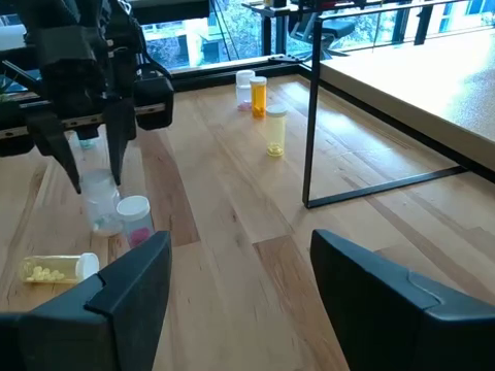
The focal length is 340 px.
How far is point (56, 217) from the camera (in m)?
0.367
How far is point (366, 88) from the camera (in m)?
0.548
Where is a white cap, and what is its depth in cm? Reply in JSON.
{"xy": [133, 207], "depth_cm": 27.0}
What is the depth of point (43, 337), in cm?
3.8
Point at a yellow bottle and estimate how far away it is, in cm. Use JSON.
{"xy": [257, 81], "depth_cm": 52.6}
